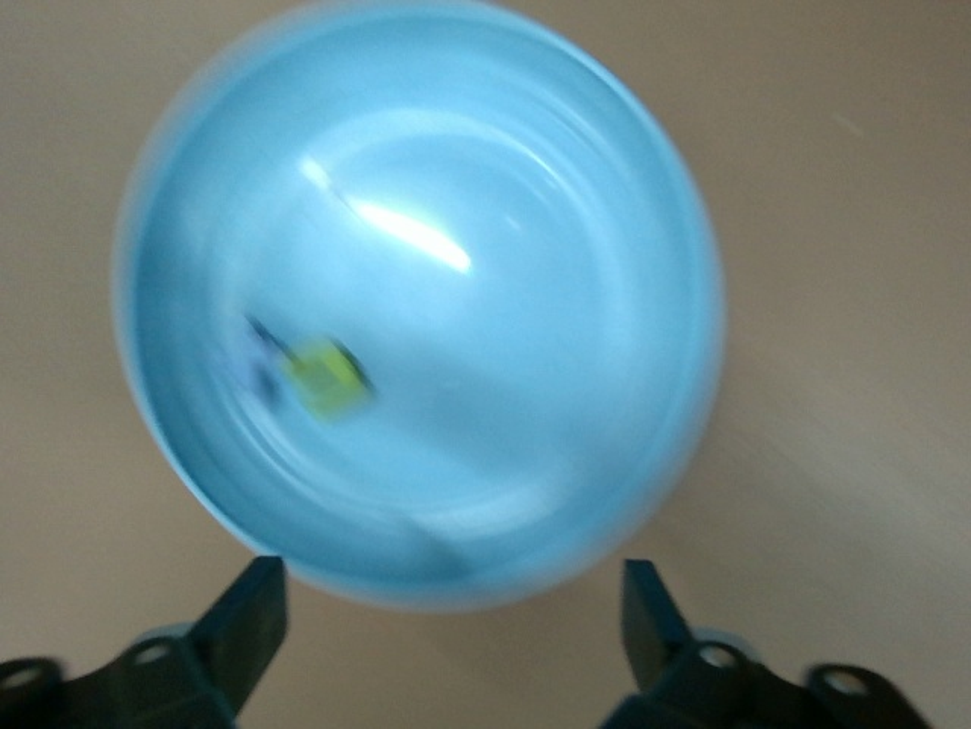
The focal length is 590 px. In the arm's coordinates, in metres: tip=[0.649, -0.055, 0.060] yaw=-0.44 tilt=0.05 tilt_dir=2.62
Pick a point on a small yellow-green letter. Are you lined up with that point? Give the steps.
Small yellow-green letter: at (329, 377)
Spot straight below the gripper: (468, 531)
Offset right in the image ≈ -0.050 m
Offset up in the image ≈ 0.056 m
Image right, in the arm's axes = (cos(yaw), sin(yaw)) = (cos(-0.44), sin(-0.44)) = (0.905, -0.426)
Image up, in the arm's axes = (-sin(yaw), cos(yaw)) = (0.426, 0.905)
Move = offset right * image right + offset up * image up = -0.050 * (0.905, -0.426) + 0.056 * (0.426, 0.905) = (-0.021, 0.072) m
New position = tip + move = (0.649, -0.055) + (-0.021, 0.072) = (0.628, 0.017) m
Distance to move = sqrt((-0.021)^2 + 0.072^2) = 0.075 m
Lined up (within 0.02 m)? 0.075 >= 0.02, so no
